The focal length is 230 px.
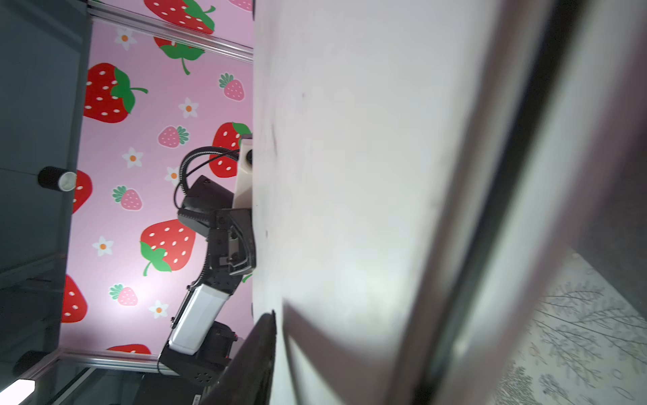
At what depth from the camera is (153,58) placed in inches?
28.47

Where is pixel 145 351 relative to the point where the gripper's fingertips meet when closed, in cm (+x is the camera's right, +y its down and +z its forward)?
(-61.4, 44.8, 70.1)

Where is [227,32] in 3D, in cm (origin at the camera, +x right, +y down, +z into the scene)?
(-27.5, -46.4, 68.0)

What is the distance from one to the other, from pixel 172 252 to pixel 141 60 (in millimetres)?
588

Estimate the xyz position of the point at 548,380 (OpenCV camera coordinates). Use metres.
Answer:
(0.222, 0.164, 0.220)

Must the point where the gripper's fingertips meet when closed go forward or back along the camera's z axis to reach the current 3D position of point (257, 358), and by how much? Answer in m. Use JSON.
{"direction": "back", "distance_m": 0.025}

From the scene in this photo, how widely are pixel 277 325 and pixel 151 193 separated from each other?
0.842m

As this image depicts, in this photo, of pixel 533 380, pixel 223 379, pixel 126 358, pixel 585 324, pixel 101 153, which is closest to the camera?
pixel 223 379

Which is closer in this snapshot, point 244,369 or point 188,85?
point 244,369

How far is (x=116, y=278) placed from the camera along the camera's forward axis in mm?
762

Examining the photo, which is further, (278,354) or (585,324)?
(585,324)

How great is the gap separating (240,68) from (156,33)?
257 mm

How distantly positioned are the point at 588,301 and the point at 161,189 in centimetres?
95.7

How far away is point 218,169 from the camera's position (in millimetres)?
778

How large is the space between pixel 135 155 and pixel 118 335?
0.581m

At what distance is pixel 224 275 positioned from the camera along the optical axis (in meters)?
0.349

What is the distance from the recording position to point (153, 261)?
2.544ft

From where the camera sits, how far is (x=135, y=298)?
77.7 centimetres

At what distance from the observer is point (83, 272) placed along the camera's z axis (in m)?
0.745

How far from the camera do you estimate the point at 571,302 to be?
213mm

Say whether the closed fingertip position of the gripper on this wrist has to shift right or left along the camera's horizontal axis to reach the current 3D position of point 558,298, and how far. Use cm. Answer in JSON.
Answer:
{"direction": "right", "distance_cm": 23.5}

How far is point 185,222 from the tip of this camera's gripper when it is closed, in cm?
29.4

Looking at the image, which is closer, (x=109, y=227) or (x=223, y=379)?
(x=223, y=379)

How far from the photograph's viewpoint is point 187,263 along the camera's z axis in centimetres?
79.3

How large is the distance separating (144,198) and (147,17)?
51.4 cm

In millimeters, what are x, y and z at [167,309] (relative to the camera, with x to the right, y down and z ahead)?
(-533, 361, 795)

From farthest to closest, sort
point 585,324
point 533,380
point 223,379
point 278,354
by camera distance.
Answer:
point 533,380 > point 585,324 > point 278,354 > point 223,379
